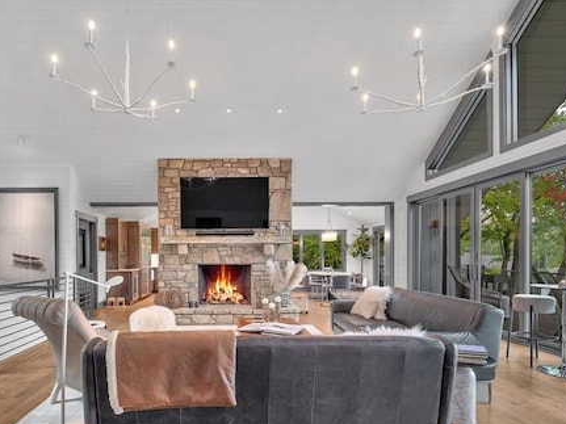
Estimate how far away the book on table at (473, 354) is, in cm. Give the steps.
Edges: (457, 354), (488, 354)
Actual size ≈ 21.4 cm
Size in the image = 488 - 457 = 31 px
Focal length ≈ 410 px
Distance = focal length * actual size / size in the image = 410 * 21.4 / 31 = 283.0 cm
